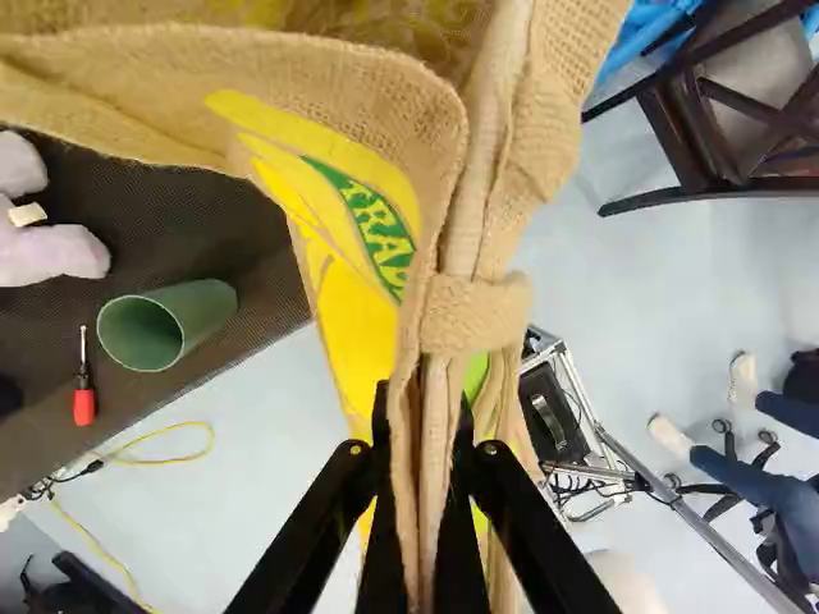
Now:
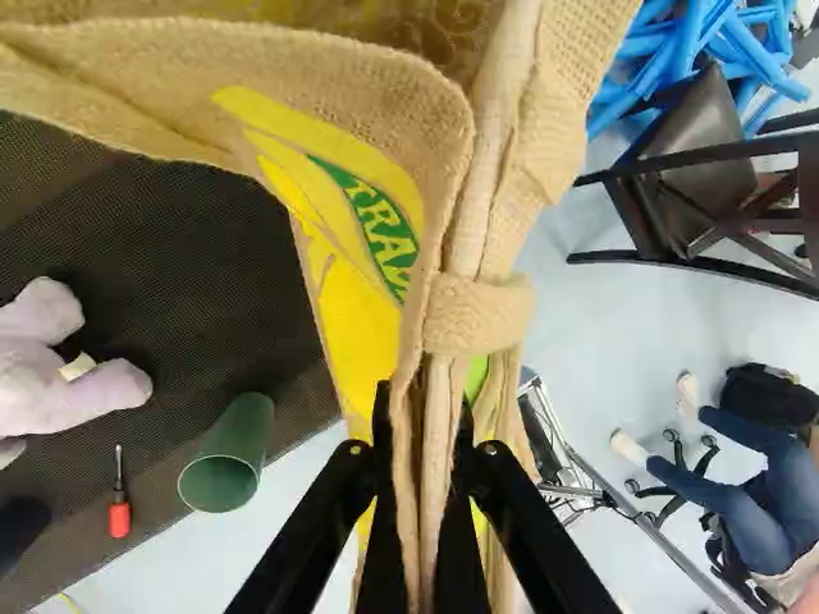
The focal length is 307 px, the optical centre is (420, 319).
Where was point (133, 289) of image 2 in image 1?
[95, 155]
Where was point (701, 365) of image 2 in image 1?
[761, 344]
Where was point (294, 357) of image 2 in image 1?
[258, 243]
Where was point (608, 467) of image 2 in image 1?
[645, 454]
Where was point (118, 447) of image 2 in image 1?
[82, 327]
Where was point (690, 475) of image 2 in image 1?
[742, 466]
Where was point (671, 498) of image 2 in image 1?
[719, 498]
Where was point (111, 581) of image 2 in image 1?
[126, 520]
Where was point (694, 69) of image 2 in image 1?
out of view
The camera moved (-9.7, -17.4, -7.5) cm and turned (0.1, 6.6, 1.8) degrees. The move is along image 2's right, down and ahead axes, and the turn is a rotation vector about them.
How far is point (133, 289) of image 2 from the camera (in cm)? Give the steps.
Same point in image 1: (95, 155)
Lens distortion: too large to triangulate
Depth ~ 43.6 cm
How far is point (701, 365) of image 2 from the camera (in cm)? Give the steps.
Same point in image 1: (761, 344)
Lens distortion: too large to triangulate
Depth ~ 167.8 cm
